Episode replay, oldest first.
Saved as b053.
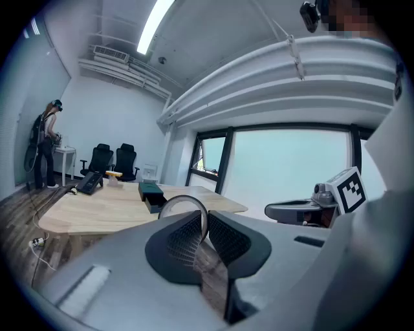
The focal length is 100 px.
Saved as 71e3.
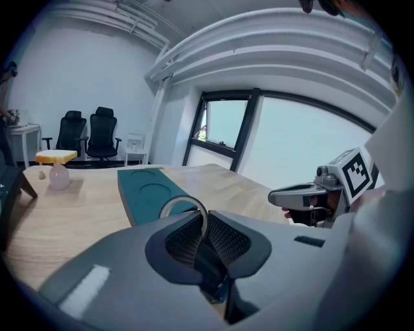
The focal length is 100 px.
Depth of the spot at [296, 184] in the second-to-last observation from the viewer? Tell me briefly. Somewhere near 87 centimeters.
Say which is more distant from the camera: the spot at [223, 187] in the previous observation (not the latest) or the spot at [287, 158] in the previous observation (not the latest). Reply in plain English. Farther: the spot at [223, 187] in the previous observation (not the latest)
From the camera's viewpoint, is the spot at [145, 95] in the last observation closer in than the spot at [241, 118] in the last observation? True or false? False
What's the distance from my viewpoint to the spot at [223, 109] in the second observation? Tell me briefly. Roughly 150 centimeters from the viewpoint.
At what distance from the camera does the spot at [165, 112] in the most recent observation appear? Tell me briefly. Around 179 centimeters.
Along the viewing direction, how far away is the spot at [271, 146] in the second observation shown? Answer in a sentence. It's 101 centimeters away.
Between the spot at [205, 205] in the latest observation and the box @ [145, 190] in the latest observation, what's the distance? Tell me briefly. roughly 21 centimeters
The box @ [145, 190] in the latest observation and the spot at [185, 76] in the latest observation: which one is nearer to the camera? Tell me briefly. Going with the box @ [145, 190] in the latest observation.
